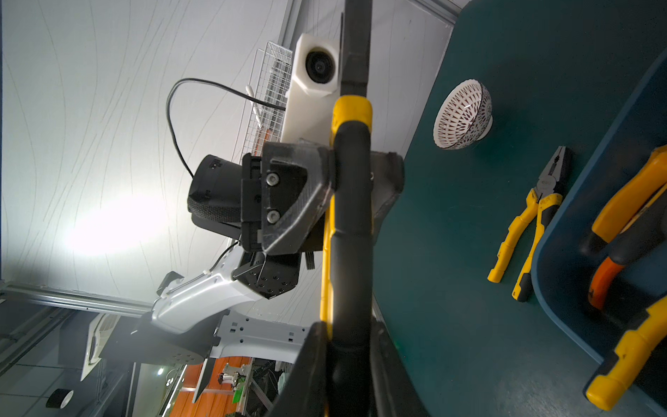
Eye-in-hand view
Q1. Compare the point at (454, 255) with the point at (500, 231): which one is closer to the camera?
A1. The point at (500, 231)

